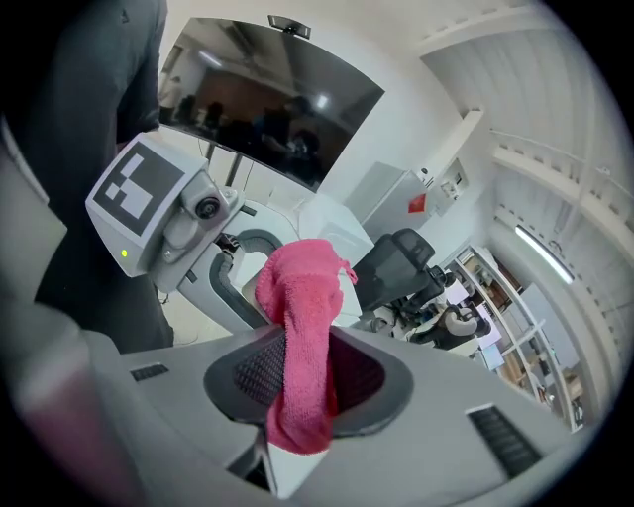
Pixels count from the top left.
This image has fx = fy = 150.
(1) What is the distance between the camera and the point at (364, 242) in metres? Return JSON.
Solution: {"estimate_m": 0.695}
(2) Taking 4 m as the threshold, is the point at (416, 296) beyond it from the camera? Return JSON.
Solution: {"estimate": false}
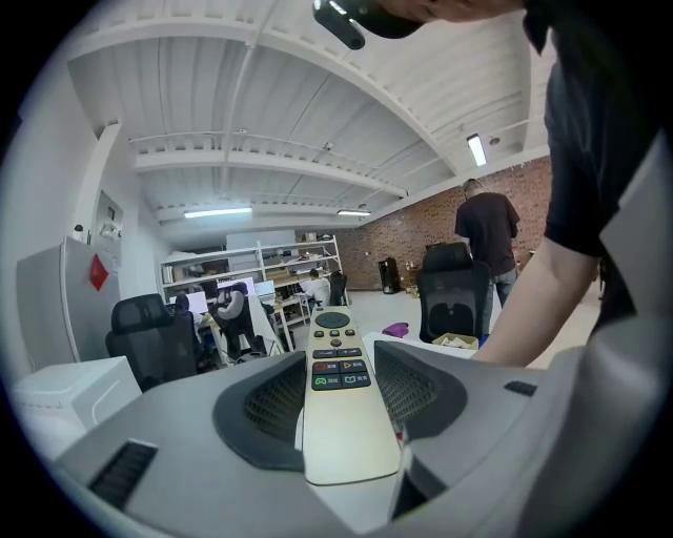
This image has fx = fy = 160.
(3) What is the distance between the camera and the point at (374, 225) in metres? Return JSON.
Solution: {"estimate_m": 5.064}
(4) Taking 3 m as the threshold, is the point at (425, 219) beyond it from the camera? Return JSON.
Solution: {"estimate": true}
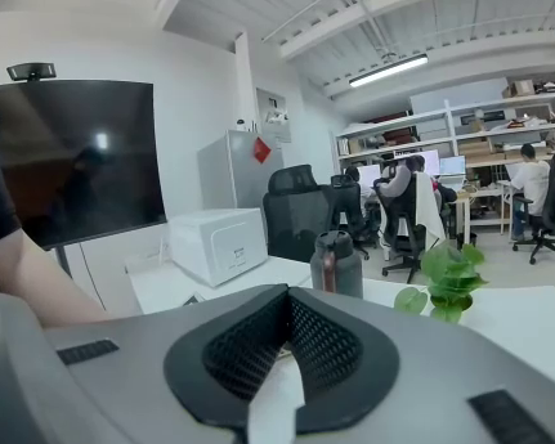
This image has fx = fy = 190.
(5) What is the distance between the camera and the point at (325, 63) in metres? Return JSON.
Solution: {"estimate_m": 2.194}
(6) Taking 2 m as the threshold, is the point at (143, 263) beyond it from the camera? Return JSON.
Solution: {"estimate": false}
